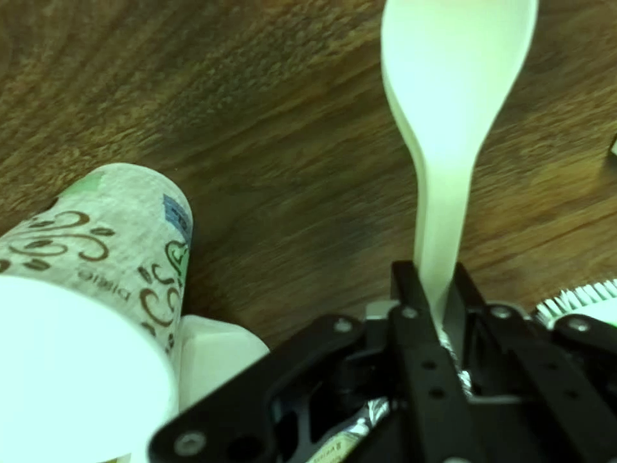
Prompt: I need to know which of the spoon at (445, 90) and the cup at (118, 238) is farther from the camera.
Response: the cup

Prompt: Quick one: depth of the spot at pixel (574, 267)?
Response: 284 mm

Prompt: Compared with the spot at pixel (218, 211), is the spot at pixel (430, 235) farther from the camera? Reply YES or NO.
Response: NO

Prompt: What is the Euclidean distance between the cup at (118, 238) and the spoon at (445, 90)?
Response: 130 mm

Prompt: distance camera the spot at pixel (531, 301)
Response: 299 mm

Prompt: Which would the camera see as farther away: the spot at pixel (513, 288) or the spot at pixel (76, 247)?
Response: the spot at pixel (513, 288)

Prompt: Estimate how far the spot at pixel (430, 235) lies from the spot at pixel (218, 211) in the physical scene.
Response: 145 mm

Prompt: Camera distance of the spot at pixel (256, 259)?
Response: 280 mm

